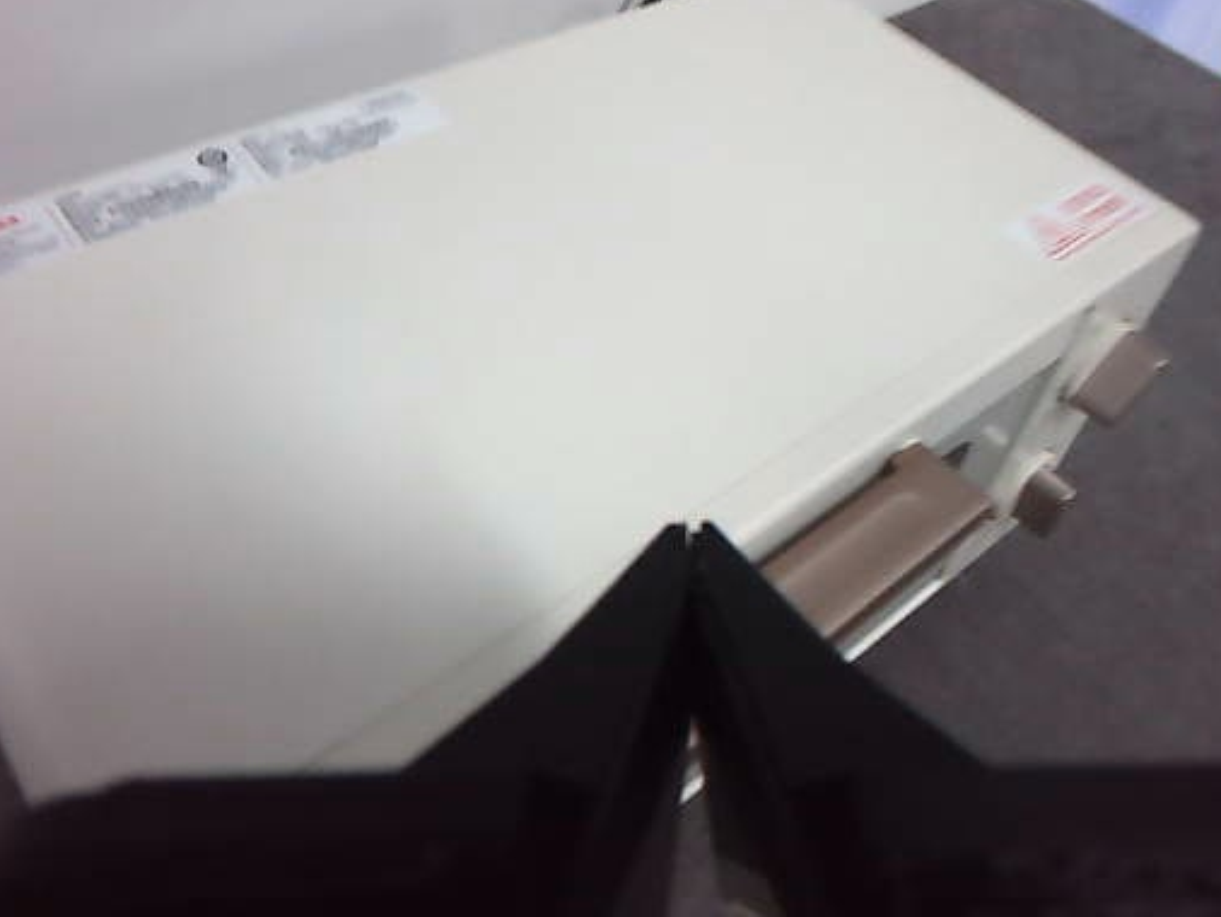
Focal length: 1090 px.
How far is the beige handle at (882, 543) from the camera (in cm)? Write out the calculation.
Physical size ≈ 2.5 cm
Opposite edges: (847, 500), (909, 577)
Size in pixels = sqrt((909 - 847)^2 + (577 - 500)^2) = 99 px
Distance from the camera = focal length * physical size / size in pixels = 1090 * 2.5 / 99 = 27.5 cm
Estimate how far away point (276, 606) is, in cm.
23.2
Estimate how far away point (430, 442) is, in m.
0.267
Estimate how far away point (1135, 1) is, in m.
1.176
